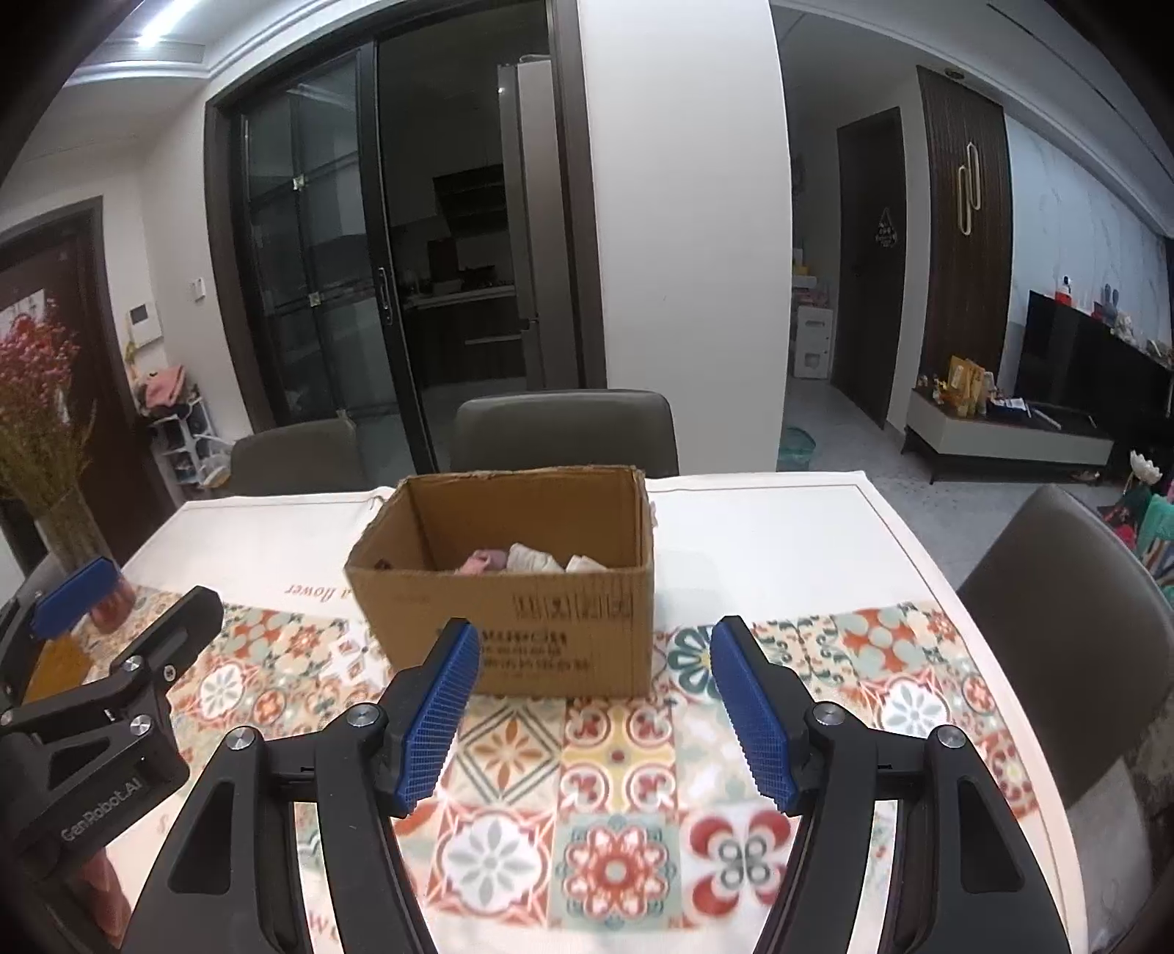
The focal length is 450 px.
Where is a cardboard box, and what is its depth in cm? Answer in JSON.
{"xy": [513, 616], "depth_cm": 30.7}
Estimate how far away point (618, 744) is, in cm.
32.8
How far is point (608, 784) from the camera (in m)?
0.298
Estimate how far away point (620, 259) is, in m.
1.179
